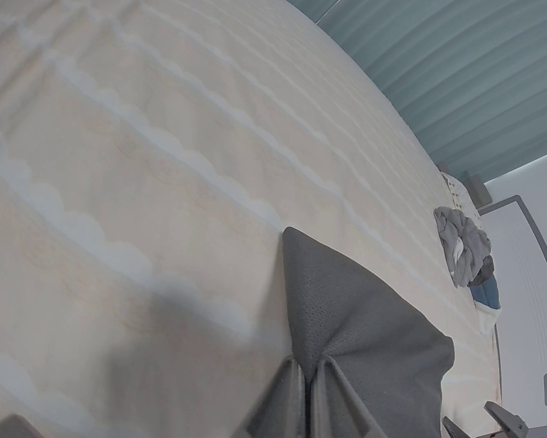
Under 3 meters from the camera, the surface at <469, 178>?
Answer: yes
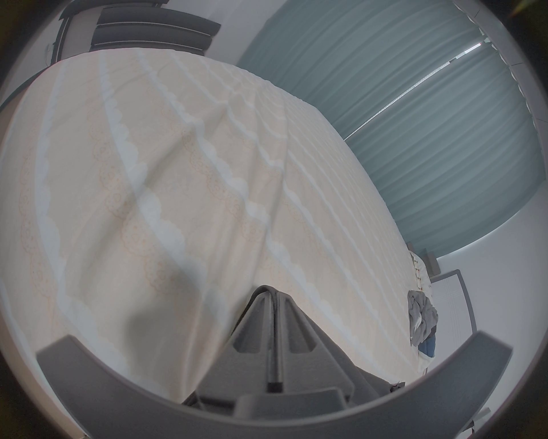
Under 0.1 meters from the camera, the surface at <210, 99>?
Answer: no
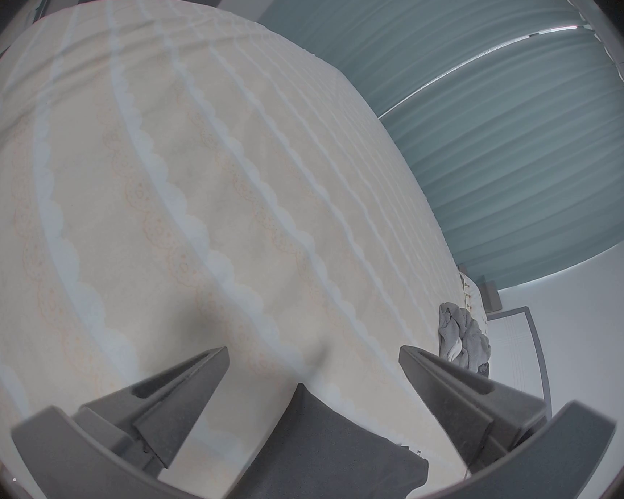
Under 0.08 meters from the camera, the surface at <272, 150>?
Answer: no
